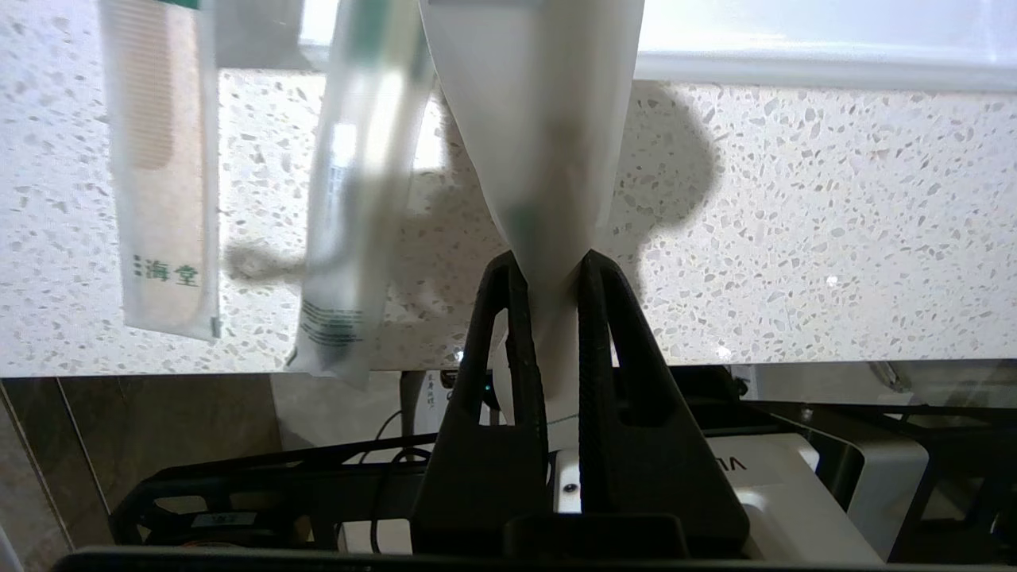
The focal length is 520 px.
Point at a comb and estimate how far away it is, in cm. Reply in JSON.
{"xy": [164, 175], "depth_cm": 19.3}
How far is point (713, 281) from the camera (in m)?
0.23
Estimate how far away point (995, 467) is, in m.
0.39
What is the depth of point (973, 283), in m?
0.25
